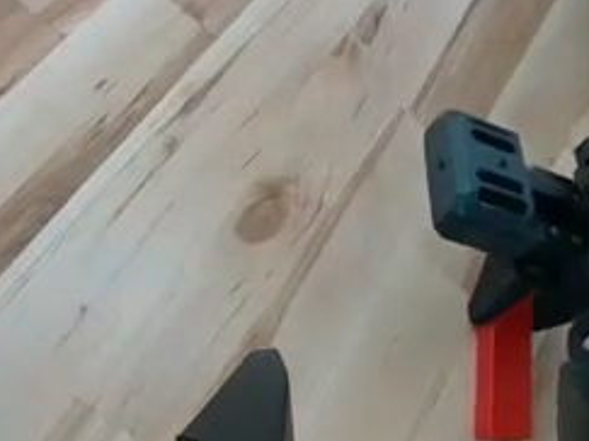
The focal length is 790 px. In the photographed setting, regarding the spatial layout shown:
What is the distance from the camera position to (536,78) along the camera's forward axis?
448 mm

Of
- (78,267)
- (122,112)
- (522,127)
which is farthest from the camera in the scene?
(522,127)

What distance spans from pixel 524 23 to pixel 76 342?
1.025 feet

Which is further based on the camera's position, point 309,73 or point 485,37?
point 485,37

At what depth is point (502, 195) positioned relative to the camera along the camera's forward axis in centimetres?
30.2

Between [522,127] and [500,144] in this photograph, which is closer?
[500,144]

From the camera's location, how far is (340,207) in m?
0.370

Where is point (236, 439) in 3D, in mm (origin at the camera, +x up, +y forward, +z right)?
(-22, 78, -5)

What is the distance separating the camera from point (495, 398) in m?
0.354

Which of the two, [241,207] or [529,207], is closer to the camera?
[529,207]

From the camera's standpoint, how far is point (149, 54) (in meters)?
0.357

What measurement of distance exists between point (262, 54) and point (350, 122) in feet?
0.169

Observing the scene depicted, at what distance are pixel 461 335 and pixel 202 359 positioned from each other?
0.127 metres

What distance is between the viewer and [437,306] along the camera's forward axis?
1.220ft

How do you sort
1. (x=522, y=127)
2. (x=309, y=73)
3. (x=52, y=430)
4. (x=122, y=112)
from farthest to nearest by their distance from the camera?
(x=522, y=127) → (x=309, y=73) → (x=122, y=112) → (x=52, y=430)

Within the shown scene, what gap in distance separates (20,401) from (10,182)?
8.2cm

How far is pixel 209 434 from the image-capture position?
80 mm

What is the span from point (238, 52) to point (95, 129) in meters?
0.078

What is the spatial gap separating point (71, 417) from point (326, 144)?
165 millimetres

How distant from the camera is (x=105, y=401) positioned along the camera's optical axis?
304 mm

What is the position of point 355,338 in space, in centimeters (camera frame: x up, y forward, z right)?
(-5.3, 35.0, 2.8)

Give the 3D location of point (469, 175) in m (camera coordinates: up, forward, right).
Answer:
(0.017, 0.300, 0.068)

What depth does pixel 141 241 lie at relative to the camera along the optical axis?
1.080 feet
